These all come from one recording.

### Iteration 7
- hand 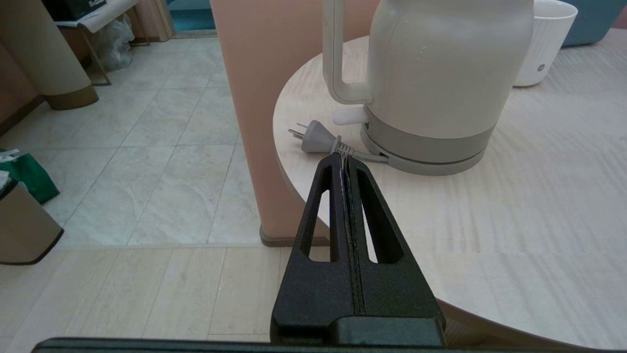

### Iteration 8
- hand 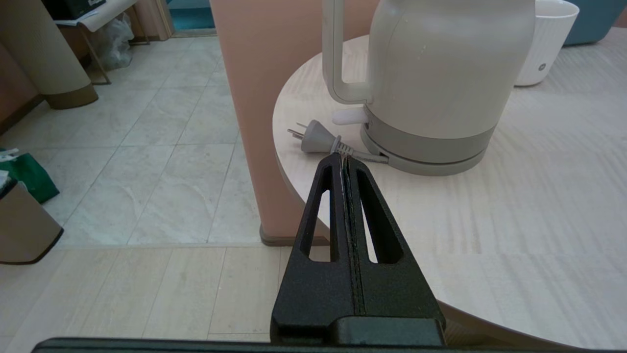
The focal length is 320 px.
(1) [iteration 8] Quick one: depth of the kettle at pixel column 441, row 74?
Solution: About 262 millimeters
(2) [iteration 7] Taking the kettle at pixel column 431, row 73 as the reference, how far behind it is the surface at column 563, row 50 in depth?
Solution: About 280 millimeters
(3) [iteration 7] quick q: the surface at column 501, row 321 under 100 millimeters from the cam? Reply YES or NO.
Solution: NO
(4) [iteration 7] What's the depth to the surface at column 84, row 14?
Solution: About 1836 millimeters
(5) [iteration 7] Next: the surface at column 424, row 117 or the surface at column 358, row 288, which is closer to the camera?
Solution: The surface at column 358, row 288
